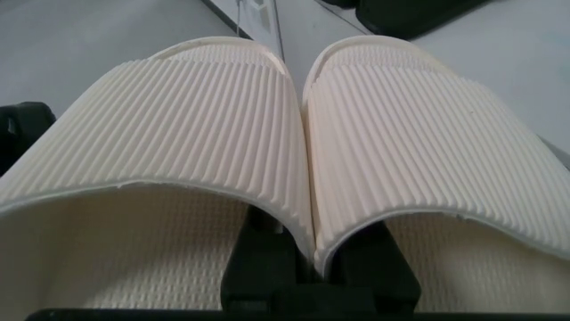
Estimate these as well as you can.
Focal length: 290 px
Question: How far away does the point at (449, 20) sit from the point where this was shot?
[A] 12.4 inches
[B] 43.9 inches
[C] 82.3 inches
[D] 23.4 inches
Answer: [A]

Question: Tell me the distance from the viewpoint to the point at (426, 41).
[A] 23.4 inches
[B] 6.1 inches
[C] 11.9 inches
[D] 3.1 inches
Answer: [C]

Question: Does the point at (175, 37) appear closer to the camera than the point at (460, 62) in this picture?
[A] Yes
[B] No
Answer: [B]

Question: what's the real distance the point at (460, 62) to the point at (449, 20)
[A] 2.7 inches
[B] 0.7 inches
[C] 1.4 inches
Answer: [A]

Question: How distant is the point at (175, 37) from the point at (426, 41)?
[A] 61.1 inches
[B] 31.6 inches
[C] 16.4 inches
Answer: [A]

